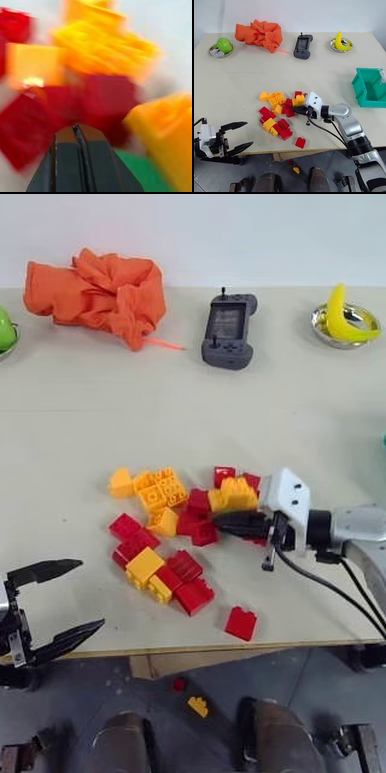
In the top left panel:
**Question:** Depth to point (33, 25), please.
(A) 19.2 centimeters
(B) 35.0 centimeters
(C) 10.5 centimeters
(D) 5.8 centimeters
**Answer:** (A)

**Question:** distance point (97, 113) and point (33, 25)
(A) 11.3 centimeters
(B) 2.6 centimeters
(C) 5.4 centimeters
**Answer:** (A)

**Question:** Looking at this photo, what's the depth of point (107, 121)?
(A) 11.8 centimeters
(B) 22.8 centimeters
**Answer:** (A)

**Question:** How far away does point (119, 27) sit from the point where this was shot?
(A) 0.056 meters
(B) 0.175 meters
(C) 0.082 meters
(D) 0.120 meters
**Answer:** (B)

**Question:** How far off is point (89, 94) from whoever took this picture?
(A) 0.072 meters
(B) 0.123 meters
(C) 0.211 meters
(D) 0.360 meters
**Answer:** (B)

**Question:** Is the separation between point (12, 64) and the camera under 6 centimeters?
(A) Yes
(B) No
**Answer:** (B)

